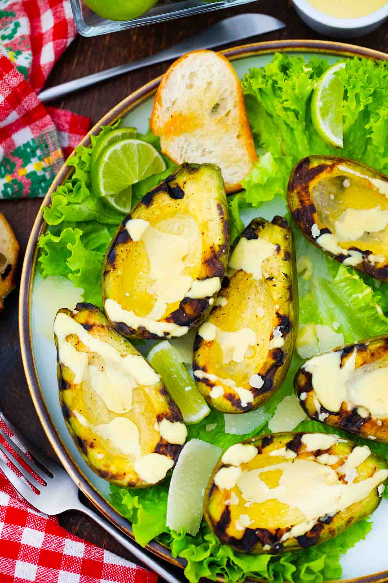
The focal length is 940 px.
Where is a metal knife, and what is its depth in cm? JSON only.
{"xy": [187, 45], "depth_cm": 55.7}
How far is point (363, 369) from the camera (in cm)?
49.5
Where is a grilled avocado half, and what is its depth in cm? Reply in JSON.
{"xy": [250, 321], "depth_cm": 50.3}
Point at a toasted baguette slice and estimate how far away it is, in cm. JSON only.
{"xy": [204, 116], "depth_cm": 53.1}
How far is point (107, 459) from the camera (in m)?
0.50
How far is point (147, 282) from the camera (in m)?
0.50
